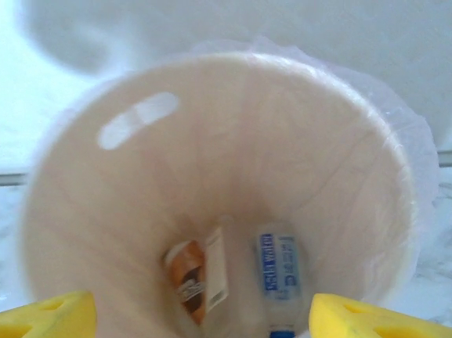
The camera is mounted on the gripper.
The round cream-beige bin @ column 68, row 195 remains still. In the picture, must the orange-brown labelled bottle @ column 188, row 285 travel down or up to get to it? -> up
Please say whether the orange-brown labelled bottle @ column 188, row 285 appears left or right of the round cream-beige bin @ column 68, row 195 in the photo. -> right
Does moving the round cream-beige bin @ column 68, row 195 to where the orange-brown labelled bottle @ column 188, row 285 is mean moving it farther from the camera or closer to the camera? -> farther
